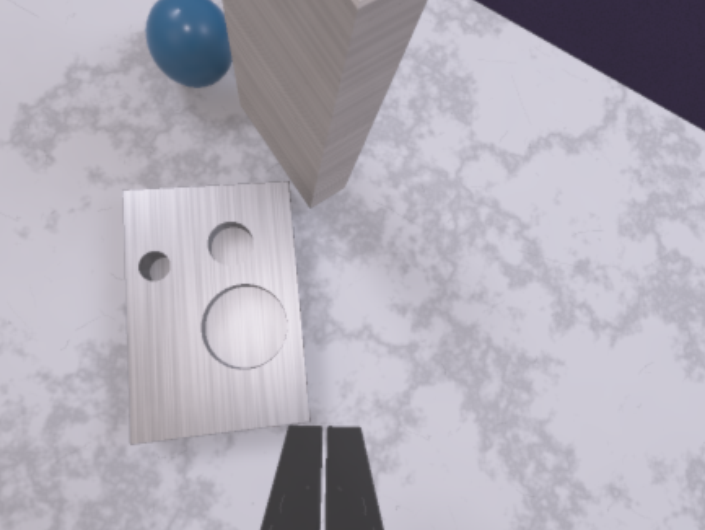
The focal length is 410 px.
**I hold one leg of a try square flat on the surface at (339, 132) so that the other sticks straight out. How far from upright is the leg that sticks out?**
90°

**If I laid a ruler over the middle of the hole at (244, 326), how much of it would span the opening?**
37 mm

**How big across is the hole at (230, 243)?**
20 mm

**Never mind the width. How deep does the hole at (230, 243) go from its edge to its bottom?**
10 mm

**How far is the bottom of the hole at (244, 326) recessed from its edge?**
11 mm

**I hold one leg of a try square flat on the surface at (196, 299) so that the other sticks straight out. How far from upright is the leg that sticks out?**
0°

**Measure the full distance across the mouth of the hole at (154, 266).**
13 mm

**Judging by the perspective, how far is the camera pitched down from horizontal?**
76°

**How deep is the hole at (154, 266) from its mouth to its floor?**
16 mm

